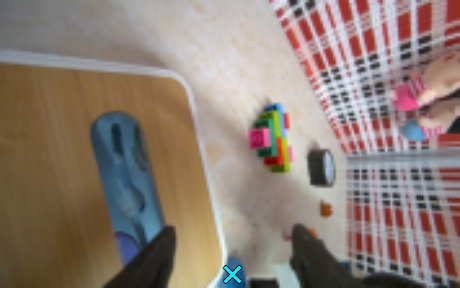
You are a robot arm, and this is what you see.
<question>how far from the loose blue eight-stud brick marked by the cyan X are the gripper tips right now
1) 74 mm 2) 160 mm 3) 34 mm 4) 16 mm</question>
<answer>2)</answer>
